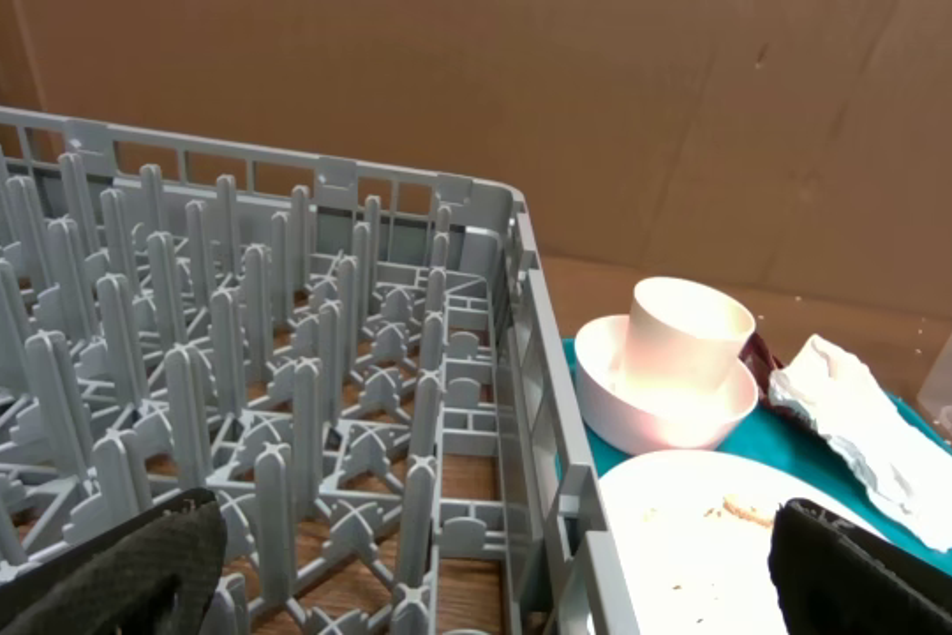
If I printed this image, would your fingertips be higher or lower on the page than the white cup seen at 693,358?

lower

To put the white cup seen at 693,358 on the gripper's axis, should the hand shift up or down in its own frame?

down

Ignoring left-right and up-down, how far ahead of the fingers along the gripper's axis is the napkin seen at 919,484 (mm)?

201

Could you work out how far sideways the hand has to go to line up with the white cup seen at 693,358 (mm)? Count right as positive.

113

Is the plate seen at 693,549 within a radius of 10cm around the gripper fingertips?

no

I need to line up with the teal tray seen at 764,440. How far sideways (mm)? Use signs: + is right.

184

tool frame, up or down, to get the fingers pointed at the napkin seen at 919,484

down

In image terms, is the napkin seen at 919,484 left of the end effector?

no

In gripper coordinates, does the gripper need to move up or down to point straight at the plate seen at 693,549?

down

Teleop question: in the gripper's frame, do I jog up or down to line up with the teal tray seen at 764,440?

down

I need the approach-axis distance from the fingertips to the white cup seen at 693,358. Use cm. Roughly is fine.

22

